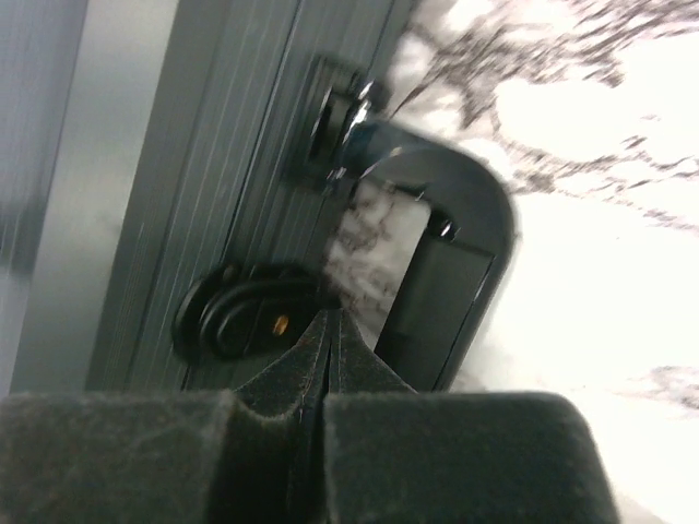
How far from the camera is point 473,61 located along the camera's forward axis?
5.52 inches

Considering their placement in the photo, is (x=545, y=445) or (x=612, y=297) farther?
(x=612, y=297)

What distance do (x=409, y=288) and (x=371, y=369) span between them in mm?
44

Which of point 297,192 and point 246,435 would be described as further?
point 297,192

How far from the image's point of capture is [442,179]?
0.117 meters

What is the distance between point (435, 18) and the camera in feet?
0.481

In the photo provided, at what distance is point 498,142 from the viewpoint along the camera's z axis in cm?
13.7

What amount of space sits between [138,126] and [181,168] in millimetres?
13

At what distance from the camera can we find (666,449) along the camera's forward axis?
0.379 feet

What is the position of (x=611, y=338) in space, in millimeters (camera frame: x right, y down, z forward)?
(74, 21, 122)

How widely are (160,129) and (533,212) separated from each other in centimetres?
10.6

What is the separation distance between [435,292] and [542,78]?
7.3cm

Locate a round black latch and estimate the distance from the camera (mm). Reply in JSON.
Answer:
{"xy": [235, 317], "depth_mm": 118}

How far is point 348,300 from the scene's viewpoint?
0.165 meters

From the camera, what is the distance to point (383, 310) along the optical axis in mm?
157

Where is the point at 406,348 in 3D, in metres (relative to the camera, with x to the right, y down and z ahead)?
(0.017, 0.026, 0.130)

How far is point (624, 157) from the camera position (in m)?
0.120

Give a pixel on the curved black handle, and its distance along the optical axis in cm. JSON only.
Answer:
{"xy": [485, 218], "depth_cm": 12.0}

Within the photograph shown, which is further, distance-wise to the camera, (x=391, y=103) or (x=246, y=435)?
(x=391, y=103)
